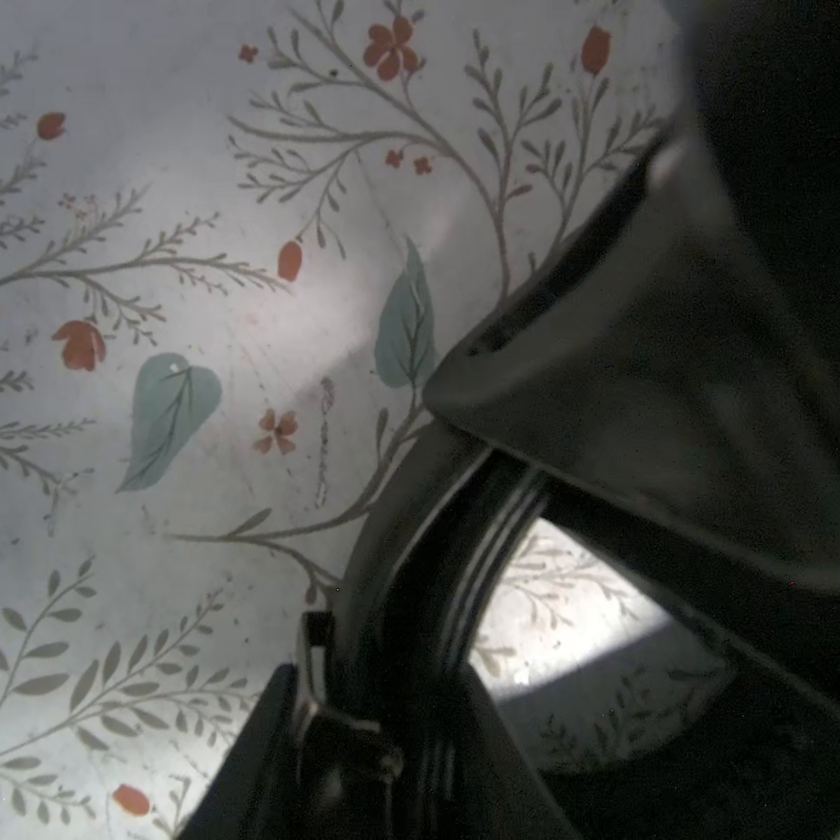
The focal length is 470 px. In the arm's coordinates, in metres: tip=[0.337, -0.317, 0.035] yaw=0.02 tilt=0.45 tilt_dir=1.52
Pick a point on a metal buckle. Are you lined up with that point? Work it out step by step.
Metal buckle: pixel (331, 726)
Going straight down, the gripper lands at: (371, 687)
Gap right in the picture ≈ -0.007 m
Gap up in the picture ≈ 0.002 m
Picture right, in the arm's axes = (cos(yaw), sin(yaw)) = (cos(0.02), sin(0.02)) = (1.000, 0.020)
Picture up, in the arm's axes = (-sin(yaw), cos(yaw)) = (-0.020, 1.000)
Move = gap right × picture right + gap up × picture up = -0.007 × (1.000, 0.020) + 0.002 × (-0.020, 1.000) = (-0.007, 0.002) m
New position = tip + move = (0.337, -0.317) + (-0.007, 0.002) = (0.330, -0.315) m
Distance to move = √((-0.007)² + 0.002²) = 0.007 m
Lined up (within 0.02 m)? 0.007 < 0.02, so yes
